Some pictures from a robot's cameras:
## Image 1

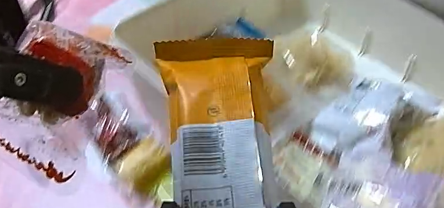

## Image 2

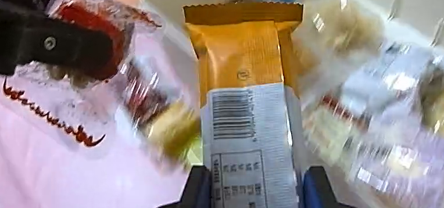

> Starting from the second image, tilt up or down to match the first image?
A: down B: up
B
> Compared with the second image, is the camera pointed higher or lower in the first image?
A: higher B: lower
A
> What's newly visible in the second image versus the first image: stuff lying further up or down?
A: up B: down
B
